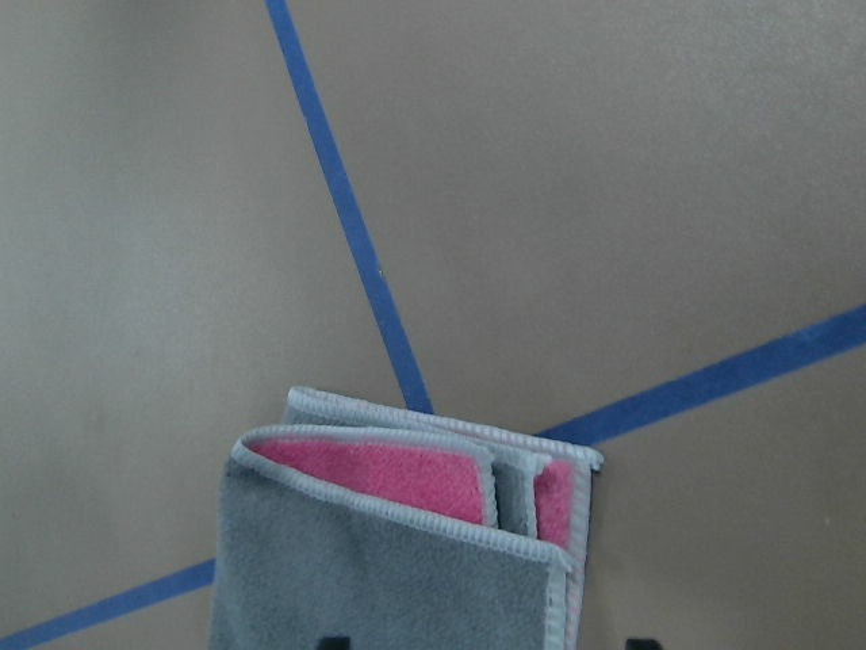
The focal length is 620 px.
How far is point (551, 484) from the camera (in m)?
0.202
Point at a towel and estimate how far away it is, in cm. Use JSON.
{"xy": [368, 540], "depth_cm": 22.1}
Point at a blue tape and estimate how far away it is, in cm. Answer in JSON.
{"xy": [407, 371], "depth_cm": 23.6}
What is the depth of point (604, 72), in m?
0.211
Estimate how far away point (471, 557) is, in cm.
20.4
